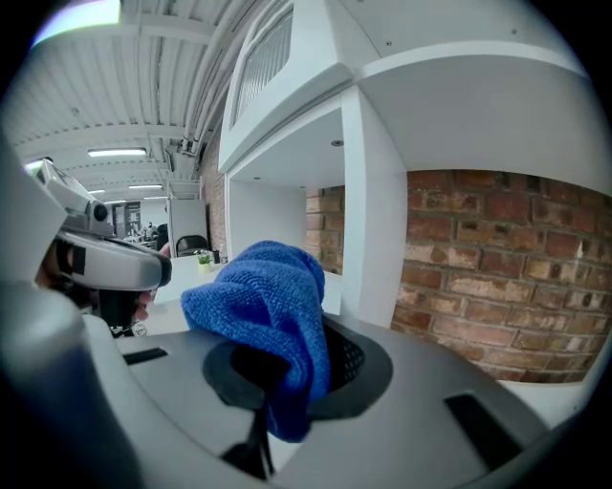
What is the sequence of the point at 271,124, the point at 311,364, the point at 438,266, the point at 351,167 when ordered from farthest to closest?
the point at 438,266
the point at 271,124
the point at 351,167
the point at 311,364

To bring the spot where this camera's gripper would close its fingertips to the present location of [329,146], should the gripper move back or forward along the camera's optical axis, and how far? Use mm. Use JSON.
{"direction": "forward", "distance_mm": 41}

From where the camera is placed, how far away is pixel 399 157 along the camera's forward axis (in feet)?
0.56

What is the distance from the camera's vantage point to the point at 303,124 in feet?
0.36

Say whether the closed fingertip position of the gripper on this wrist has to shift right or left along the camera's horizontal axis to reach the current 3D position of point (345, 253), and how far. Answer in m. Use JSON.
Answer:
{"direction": "right", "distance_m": 0.035}

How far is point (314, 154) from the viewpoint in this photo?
0.17 metres

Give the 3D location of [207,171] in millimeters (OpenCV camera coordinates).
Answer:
(-1536, -1132, 1913)

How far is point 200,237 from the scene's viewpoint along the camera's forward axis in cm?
182.7

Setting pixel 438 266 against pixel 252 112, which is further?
pixel 438 266

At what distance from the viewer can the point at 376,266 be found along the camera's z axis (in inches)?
4.46

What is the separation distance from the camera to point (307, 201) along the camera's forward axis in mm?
527

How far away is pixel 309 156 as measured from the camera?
178 millimetres

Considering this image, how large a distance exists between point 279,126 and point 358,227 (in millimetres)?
137

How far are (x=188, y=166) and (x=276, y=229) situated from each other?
3.70 meters

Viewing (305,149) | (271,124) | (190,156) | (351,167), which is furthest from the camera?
(190,156)

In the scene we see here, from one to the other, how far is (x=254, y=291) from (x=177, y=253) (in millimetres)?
2303

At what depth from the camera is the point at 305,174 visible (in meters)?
0.26

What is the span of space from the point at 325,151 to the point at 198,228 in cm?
227.9

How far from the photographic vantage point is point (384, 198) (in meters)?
0.12

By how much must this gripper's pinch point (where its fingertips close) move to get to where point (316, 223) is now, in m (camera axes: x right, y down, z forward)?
(0.050, -0.119, 0.403)

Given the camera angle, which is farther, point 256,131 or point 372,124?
point 256,131

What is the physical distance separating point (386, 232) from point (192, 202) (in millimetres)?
2399

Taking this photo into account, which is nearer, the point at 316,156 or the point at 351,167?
the point at 351,167

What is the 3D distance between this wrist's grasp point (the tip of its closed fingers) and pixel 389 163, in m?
0.17

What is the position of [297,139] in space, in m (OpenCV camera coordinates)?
(-0.007, -0.109, 0.135)

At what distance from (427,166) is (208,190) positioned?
2462 mm

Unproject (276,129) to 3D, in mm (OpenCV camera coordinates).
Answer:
(-31, -126, 135)
